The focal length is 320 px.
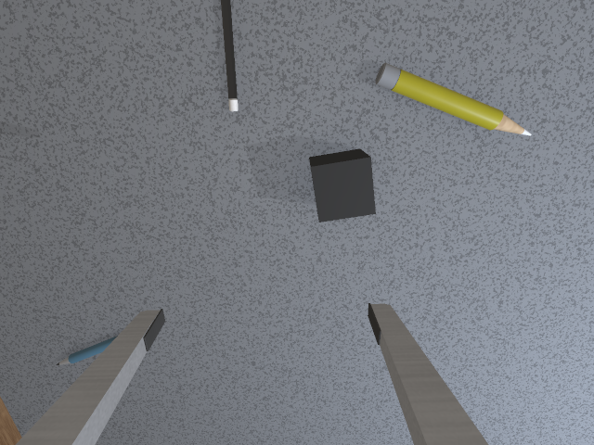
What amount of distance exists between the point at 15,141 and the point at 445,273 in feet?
1.336

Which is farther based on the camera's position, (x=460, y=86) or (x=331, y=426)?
(x=331, y=426)

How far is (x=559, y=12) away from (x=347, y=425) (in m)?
0.452

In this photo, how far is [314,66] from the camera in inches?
9.83

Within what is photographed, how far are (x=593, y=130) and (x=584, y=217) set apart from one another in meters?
0.079

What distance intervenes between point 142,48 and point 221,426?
1.360 ft

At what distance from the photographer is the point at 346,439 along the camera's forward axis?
0.399 m

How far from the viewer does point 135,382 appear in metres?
0.368

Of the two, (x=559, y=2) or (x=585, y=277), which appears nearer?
(x=559, y=2)

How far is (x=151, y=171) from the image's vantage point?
280 millimetres

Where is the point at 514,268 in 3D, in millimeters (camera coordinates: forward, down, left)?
(311, 45, -213)

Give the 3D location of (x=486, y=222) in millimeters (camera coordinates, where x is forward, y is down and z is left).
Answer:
(294, 0, -176)

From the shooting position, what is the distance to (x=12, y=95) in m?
0.259

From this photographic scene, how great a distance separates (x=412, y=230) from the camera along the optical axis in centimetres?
29.8

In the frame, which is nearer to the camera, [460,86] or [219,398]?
[460,86]

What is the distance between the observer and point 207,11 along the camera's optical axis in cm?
23.7

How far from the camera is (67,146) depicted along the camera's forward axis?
0.897ft
